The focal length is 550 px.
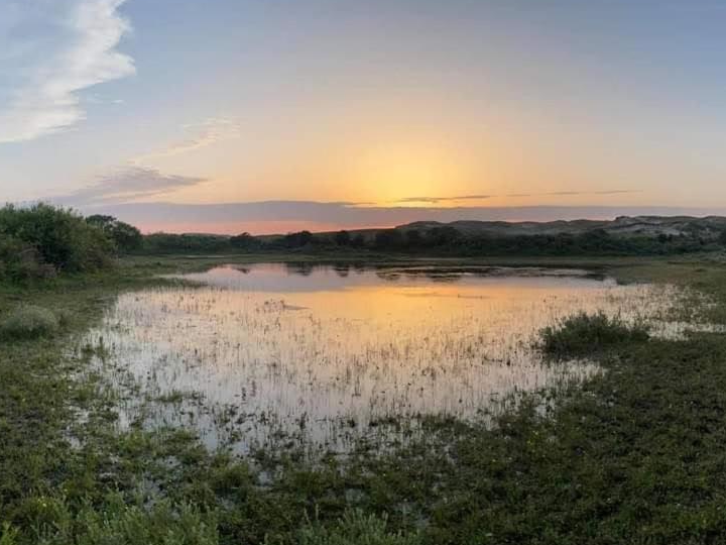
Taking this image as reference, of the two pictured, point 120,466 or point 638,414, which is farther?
point 638,414

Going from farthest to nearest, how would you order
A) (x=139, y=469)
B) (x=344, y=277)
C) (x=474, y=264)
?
1. (x=474, y=264)
2. (x=344, y=277)
3. (x=139, y=469)

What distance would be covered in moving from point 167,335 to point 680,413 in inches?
671

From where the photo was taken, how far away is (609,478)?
810 centimetres

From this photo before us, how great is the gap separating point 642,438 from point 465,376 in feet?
17.8

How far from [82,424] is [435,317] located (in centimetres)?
1715

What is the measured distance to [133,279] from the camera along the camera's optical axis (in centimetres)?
4684

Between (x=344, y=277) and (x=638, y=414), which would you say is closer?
(x=638, y=414)

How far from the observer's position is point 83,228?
47.2 metres

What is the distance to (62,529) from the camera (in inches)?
217

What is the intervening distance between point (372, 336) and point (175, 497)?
1322 centimetres

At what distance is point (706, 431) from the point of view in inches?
391

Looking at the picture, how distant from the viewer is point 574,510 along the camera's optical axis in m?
7.20

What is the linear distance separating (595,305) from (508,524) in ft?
78.9

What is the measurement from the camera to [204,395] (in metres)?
13.1

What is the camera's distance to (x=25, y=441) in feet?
32.0

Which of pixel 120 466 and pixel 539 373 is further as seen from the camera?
pixel 539 373

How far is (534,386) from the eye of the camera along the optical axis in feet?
44.2

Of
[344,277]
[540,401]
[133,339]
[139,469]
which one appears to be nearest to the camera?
[139,469]

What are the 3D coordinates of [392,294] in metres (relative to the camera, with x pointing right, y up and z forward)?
(1.98, -1.45, 36.26)

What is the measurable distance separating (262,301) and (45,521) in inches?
1001

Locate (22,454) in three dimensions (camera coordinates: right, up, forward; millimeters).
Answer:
(-5562, -2986, 9106)

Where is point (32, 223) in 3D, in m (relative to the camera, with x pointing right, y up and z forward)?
(-25.76, 3.78, 43.79)
